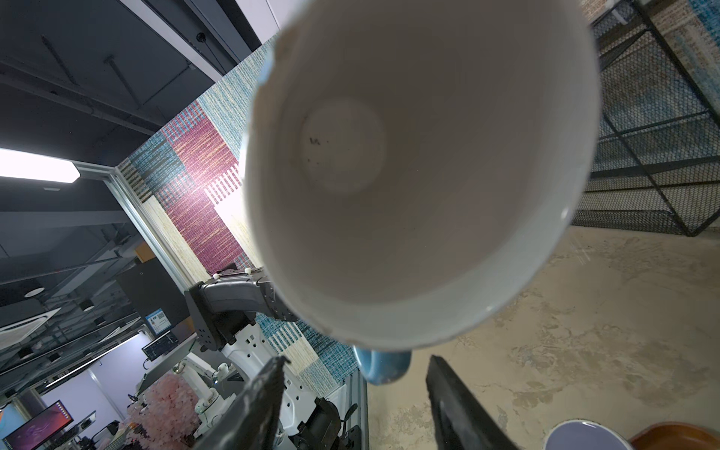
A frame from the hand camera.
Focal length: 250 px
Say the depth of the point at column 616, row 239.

It's roughly 55.0 cm from the lens.

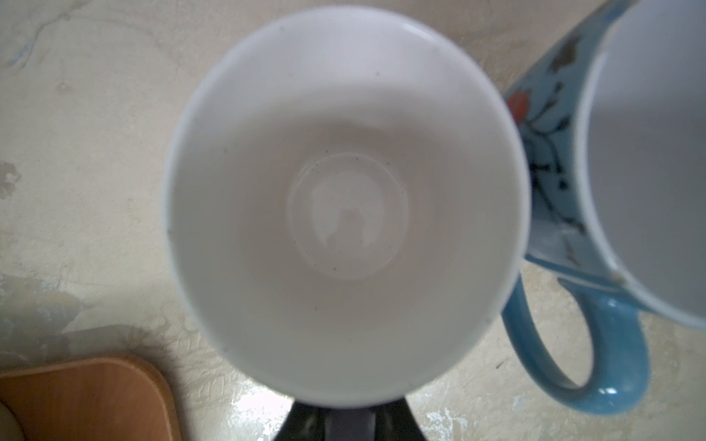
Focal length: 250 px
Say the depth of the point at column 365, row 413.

It's roughly 6.1 cm from the lens.

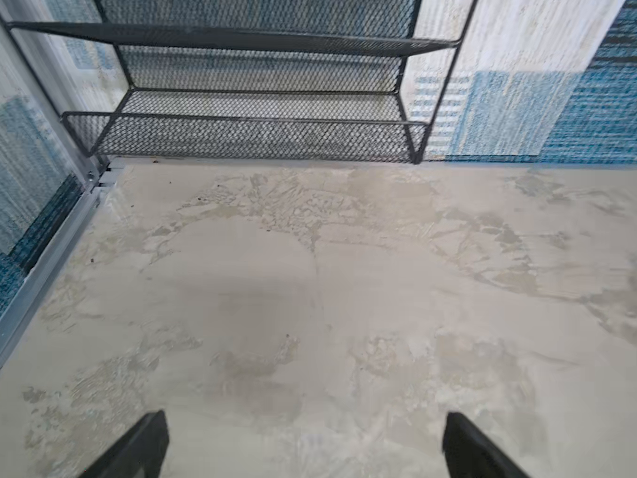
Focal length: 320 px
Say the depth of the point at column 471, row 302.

It's roughly 30.4 cm from the lens.

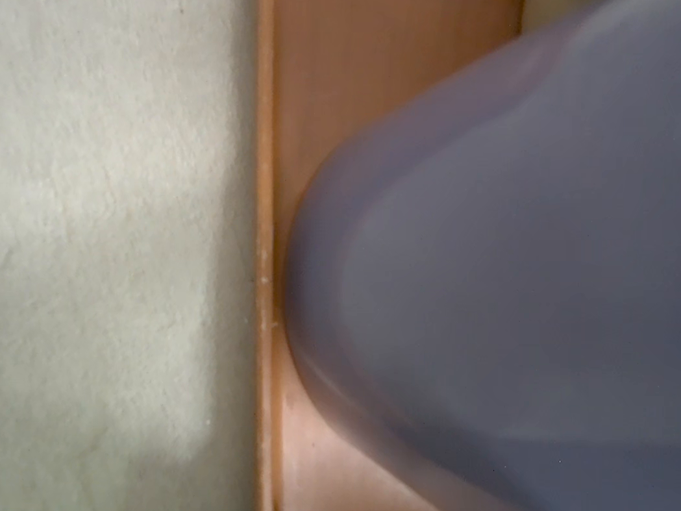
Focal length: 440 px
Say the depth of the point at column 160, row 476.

It's roughly 8.5 cm from the lens.

